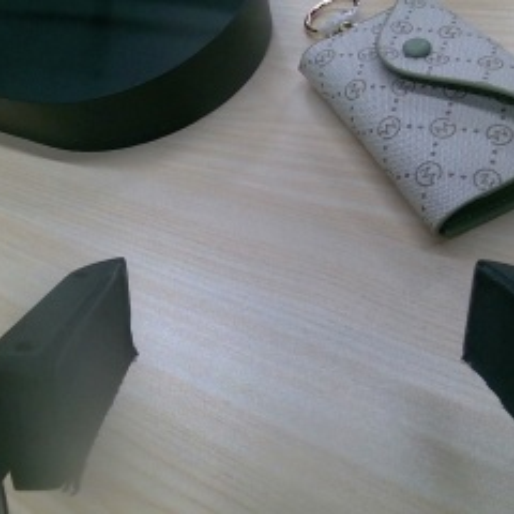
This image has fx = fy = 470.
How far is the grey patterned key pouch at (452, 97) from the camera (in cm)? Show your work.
Real size ≈ 6.0 cm
Opposite edges: (377, 159), (508, 52)
Size in the image = √((508 − 377)² + (159 − 52)²) = 169 px
Distance = focal length × real size ÷ size in the image = 470 × 6.0 ÷ 169 = 16.7 cm
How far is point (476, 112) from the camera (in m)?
0.157
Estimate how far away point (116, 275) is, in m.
0.089
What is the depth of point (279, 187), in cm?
18.5
